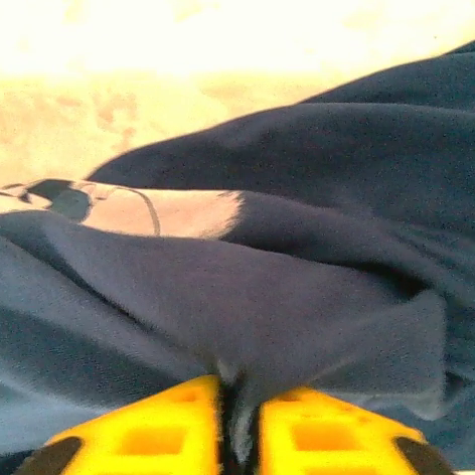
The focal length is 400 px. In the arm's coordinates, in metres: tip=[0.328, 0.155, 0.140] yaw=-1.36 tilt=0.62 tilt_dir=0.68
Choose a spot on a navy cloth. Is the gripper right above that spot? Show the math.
Navy cloth: pixel (352, 242)
Where the gripper would land: (312, 332)
Offset right in the image ≈ 0.024 m
Offset up in the image ≈ 0.044 m
Image right, in the arm's axes = (cos(yaw), sin(yaw)) = (cos(-1.36), sin(-1.36)) = (0.209, -0.978)
Image up, in the arm's axes = (-sin(yaw), cos(yaw)) = (0.978, 0.209)
Move = offset right * image right + offset up * image up = 0.024 * (0.209, -0.978) + 0.044 * (0.978, 0.209) = (0.048, -0.014) m
Target = tip + move = (0.328, 0.155) + (0.048, -0.014) = (0.376, 0.141) m
Length of the move = sqrt(0.048^2 + (-0.014)^2) = 0.050 m
Lined up (within 0.02 m)? 0.050 >= 0.02, so no
